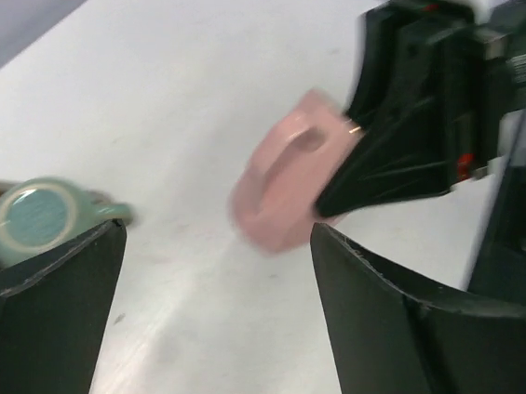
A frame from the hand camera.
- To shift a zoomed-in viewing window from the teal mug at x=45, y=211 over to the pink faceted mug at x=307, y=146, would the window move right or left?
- Right
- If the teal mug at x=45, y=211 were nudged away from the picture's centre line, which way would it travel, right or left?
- Left
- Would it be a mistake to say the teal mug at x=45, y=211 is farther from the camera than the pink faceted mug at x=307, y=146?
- No
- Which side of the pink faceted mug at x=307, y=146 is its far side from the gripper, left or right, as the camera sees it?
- Right
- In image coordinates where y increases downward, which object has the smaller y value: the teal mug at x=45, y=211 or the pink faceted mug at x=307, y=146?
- The pink faceted mug
